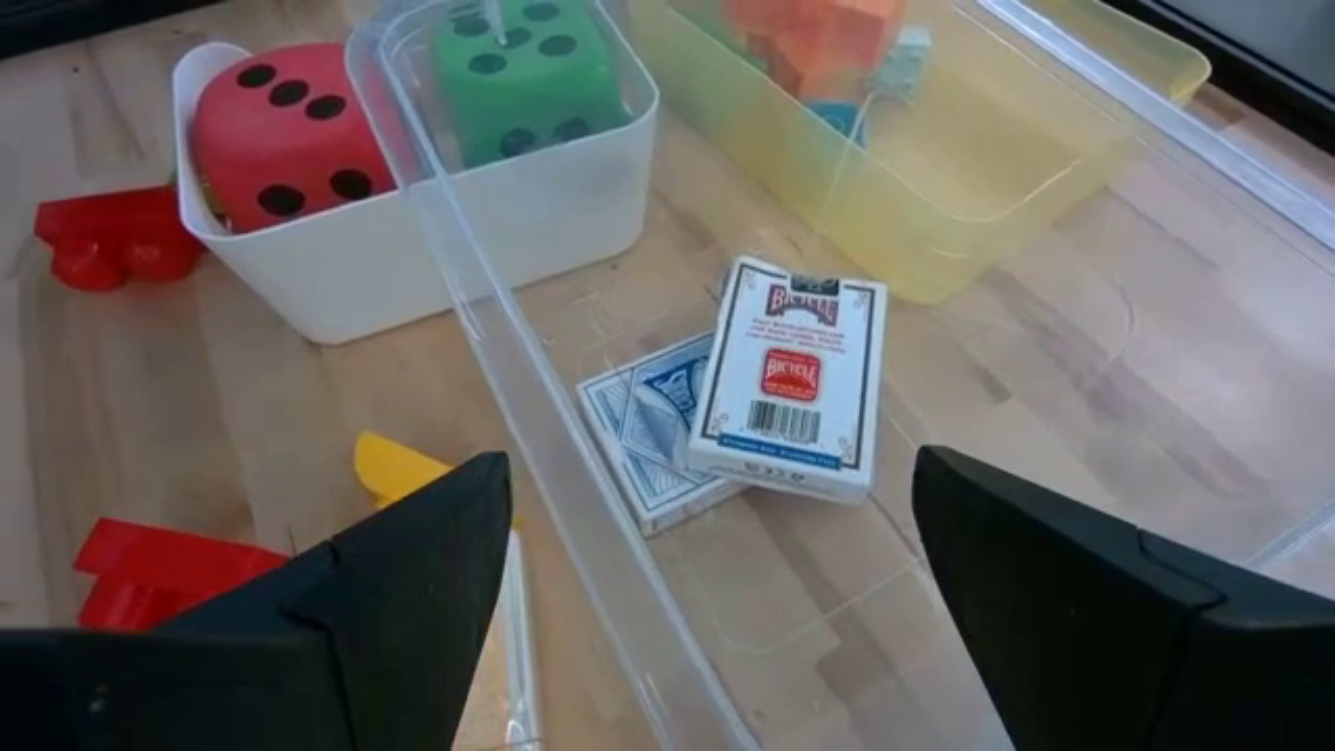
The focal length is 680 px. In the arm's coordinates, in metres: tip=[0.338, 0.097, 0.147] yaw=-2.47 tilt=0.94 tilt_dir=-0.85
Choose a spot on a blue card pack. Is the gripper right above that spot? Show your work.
Blue card pack: pixel (643, 418)
Spot straight below the gripper: (727, 667)
Offset right in the image ≈ -0.029 m
Offset up in the image ≈ 0.090 m
Image right, in the arm's axes = (cos(yaw), sin(yaw)) = (cos(-2.47), sin(-2.47)) = (-0.783, -0.622)
Image up, in the arm's axes = (-sin(yaw), cos(yaw)) = (0.622, -0.783)
Move = offset right * image right + offset up * image up = -0.029 * (-0.783, -0.622) + 0.090 * (0.622, -0.783) = (0.079, -0.052) m
Target = tip + move = (0.338, 0.097) + (0.079, -0.052) = (0.417, 0.045) m
Length of the move = sqrt(0.079^2 + (-0.052)^2) = 0.095 m
Lined up (within 0.02 m)? 0.095 >= 0.02, so no
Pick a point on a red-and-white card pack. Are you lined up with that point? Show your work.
Red-and-white card pack: pixel (789, 380)
Spot straight below the gripper: (727, 667)
Offset right in the image ≈ 0.028 m
Offset up in the image ≈ 0.094 m
Image right, in the arm's axes = (cos(yaw), sin(yaw)) = (cos(-2.47), sin(-2.47)) = (-0.783, -0.622)
Image up, in the arm's axes = (-sin(yaw), cos(yaw)) = (0.622, -0.783)
Move = offset right * image right + offset up * image up = 0.028 * (-0.783, -0.622) + 0.094 * (0.622, -0.783) = (0.037, -0.091) m
Target = tip + move = (0.338, 0.097) + (0.037, -0.091) = (0.375, 0.006) m
Length of the move = sqrt(0.037^2 + (-0.091)^2) = 0.098 m
Lined up (within 0.02 m)? 0.098 >= 0.02, so no
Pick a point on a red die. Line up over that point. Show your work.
Red die: pixel (276, 128)
Spot straight below the gripper: (727, 667)
Offset right in the image ≈ -0.175 m
Offset up in the image ≈ 0.190 m
Image right, in the arm's axes = (cos(yaw), sin(yaw)) = (cos(-2.47), sin(-2.47)) = (-0.783, -0.622)
Image up, in the arm's axes = (-sin(yaw), cos(yaw)) = (0.622, -0.783)
Move = offset right * image right + offset up * image up = -0.175 * (-0.783, -0.622) + 0.190 * (0.622, -0.783) = (0.255, -0.040) m
Target = tip + move = (0.338, 0.097) + (0.255, -0.040) = (0.593, 0.057) m
Length of the move = sqrt(0.255^2 + (-0.040)^2) = 0.258 m
Lined up before moving (within 0.02 m)? 0.258 >= 0.02, so no
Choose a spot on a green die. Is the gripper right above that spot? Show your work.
Green die: pixel (518, 63)
Spot straight below the gripper: (727, 667)
Offset right in the image ≈ -0.081 m
Offset up in the image ≈ 0.232 m
Image right, in the arm's axes = (cos(yaw), sin(yaw)) = (cos(-2.47), sin(-2.47)) = (-0.783, -0.622)
Image up, in the arm's axes = (-sin(yaw), cos(yaw)) = (0.622, -0.783)
Move = offset right * image right + offset up * image up = -0.081 * (-0.783, -0.622) + 0.232 * (0.622, -0.783) = (0.208, -0.131) m
Target = tip + move = (0.338, 0.097) + (0.208, -0.131) = (0.546, -0.034) m
Length of the move = sqrt(0.208^2 + (-0.131)^2) = 0.246 m
Lined up (within 0.02 m)? 0.246 >= 0.02, so no
